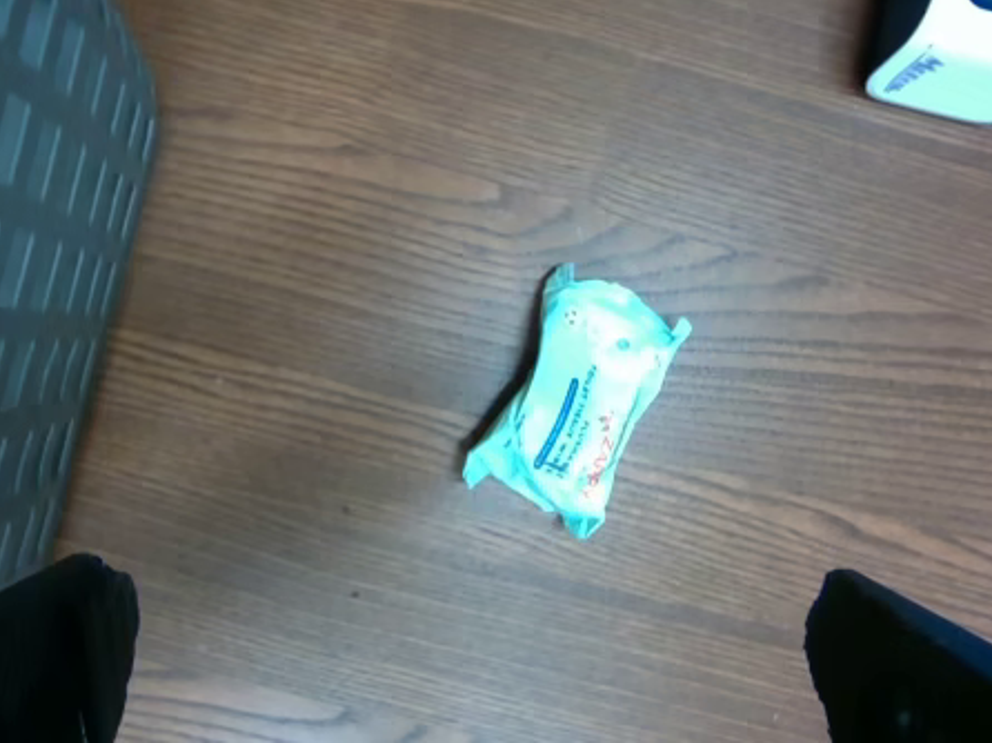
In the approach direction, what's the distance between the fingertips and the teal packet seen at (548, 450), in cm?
approximately 22.4 centimetres
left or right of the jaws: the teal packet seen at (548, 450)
right
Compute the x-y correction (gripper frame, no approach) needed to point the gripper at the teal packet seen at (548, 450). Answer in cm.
right by 4.0 centimetres and down by 12.9 centimetres
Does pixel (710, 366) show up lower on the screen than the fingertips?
no
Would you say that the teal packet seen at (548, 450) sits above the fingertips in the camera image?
yes
